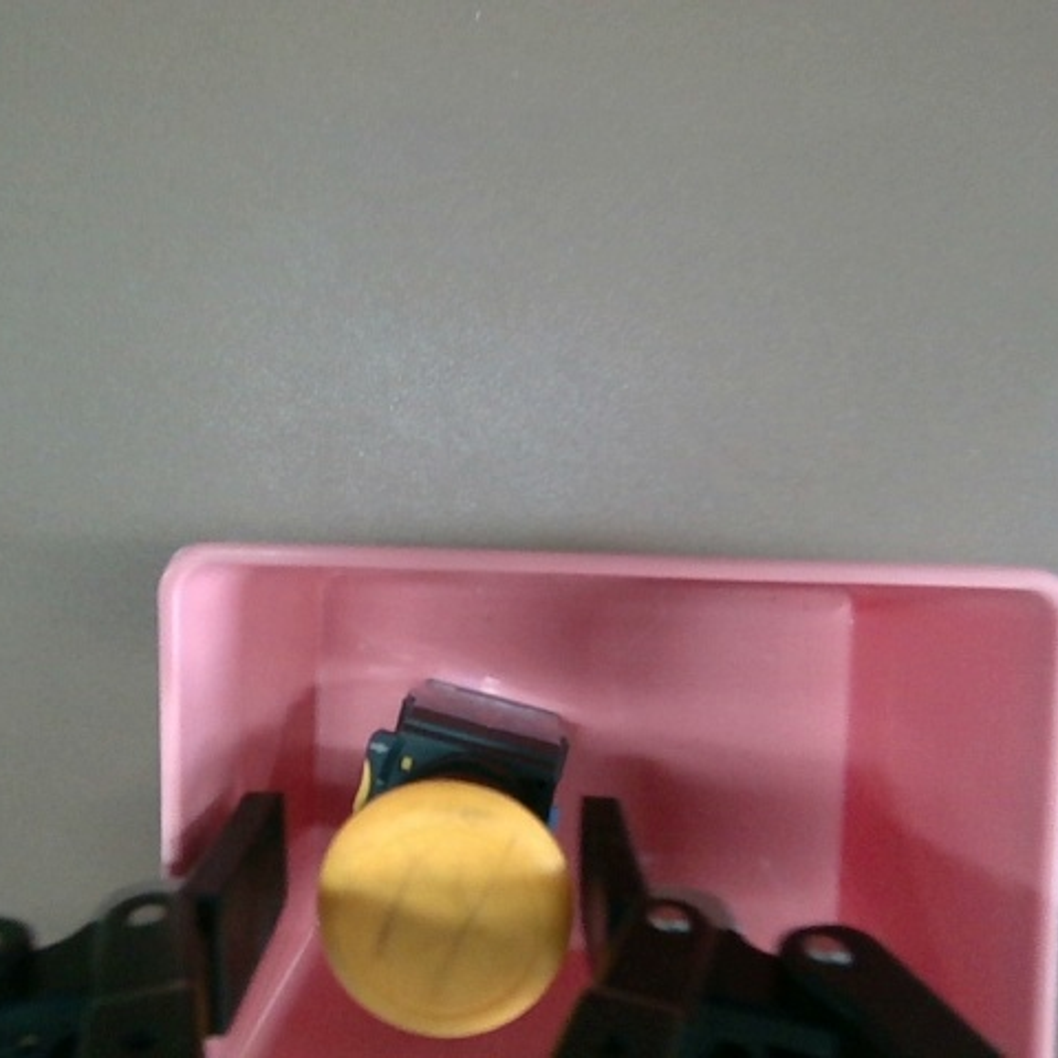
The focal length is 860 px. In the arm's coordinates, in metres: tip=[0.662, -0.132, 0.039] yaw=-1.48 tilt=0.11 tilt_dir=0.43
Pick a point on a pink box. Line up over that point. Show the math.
Pink box: at (929, 728)
Spot straight below the gripper: (436, 842)
Error right in the image: about 0.098 m
Error up in the image: about 0.019 m
Image right, in the arm's axes = (cos(yaw), sin(yaw)) = (cos(-1.48), sin(-1.48)) = (0.091, -0.996)
Image up, in the arm's axes = (-sin(yaw), cos(yaw)) = (0.996, 0.091)
Move = error right * image right + error up * image up = 0.098 * (0.091, -0.996) + 0.019 * (0.996, 0.091) = (0.028, -0.096) m
New position = tip + move = (0.662, -0.132) + (0.028, -0.096) = (0.690, -0.228) m
Distance to move = sqrt(0.028^2 + (-0.096)^2) = 0.100 m
Lined up before moving (within 0.02 m)? 0.100 >= 0.02, so no
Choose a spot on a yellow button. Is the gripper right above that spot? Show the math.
Yellow button: at (444, 904)
Spot straight below the gripper: (436, 842)
Error right in the image: about 0.004 m
Error up in the image: about 0.004 m
Image right, in the arm's axes = (cos(yaw), sin(yaw)) = (cos(-1.48), sin(-1.48)) = (0.091, -0.996)
Image up, in the arm's axes = (-sin(yaw), cos(yaw)) = (0.996, 0.091)
Move = error right * image right + error up * image up = 0.004 * (0.091, -0.996) + 0.004 * (0.996, 0.091) = (0.004, -0.004) m
New position = tip + move = (0.662, -0.132) + (0.004, -0.004) = (0.666, -0.136) m
Distance to move = sqrt(0.004^2 + (-0.004)^2) = 0.006 m
Lined up (within 0.02 m)? 0.006 < 0.02, so yes
